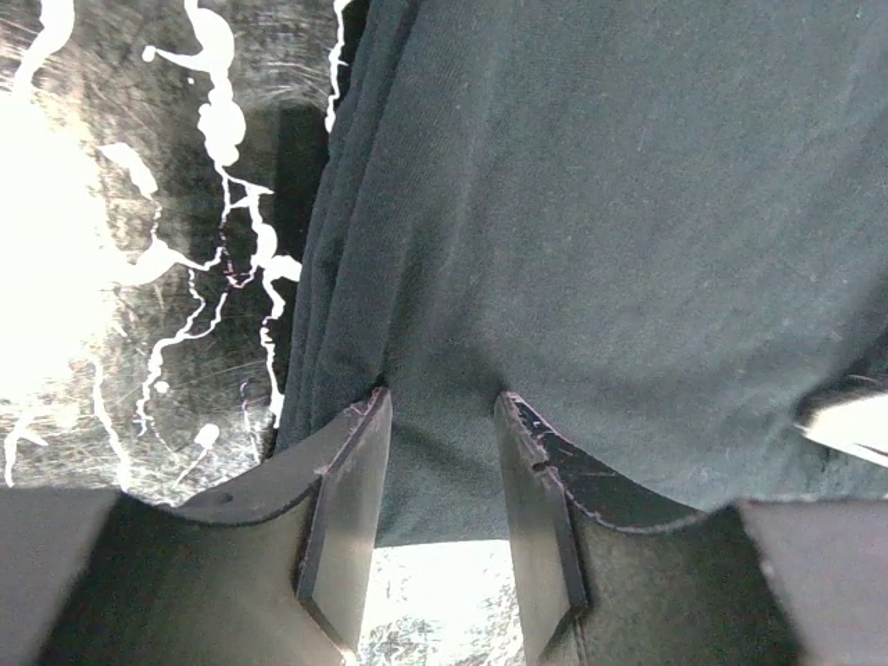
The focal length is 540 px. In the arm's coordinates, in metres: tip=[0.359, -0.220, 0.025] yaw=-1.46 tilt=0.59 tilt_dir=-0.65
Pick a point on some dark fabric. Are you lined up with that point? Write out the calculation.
Dark fabric: at (605, 211)
Going straight down, the gripper lands at: (433, 401)
Error right in the picture ≈ 0.052 m
Error up in the picture ≈ 0.050 m
Picture right, in the arm's axes = (cos(yaw), sin(yaw)) = (cos(-1.46), sin(-1.46)) = (0.111, -0.994)
Picture up, in the arm's axes = (-sin(yaw), cos(yaw)) = (0.994, 0.111)
Move = error right × picture right + error up × picture up = 0.052 × (0.111, -0.994) + 0.050 × (0.994, 0.111) = (0.055, -0.046) m
Target = tip + move = (0.359, -0.220) + (0.055, -0.046) = (0.414, -0.266) m
Length of the move = √(0.055² + (-0.046)²) = 0.072 m
Lined up (within 0.02 m)? 0.072 ≥ 0.02, so no
